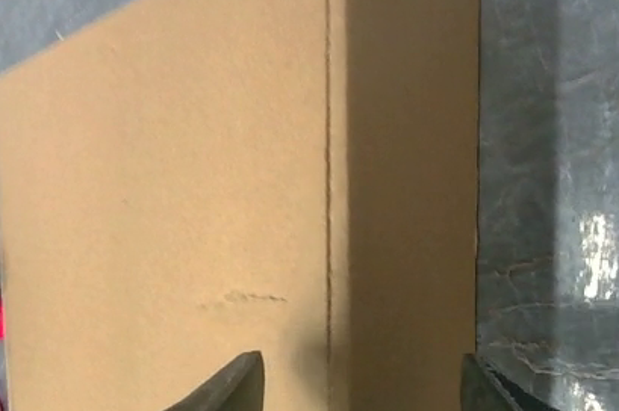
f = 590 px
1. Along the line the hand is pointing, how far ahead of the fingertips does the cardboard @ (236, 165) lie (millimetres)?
52 mm forward.
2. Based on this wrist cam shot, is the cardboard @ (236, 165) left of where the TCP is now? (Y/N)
Y
